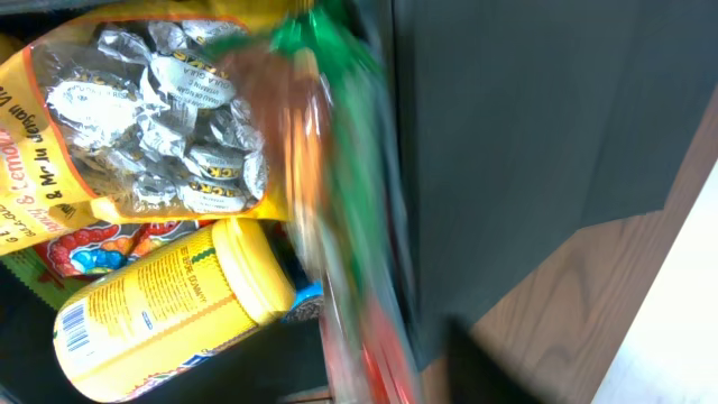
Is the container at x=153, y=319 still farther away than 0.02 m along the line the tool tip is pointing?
yes
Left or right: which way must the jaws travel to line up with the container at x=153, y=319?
left
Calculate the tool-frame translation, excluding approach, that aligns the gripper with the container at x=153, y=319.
left: 0.083 m and down: 0.034 m
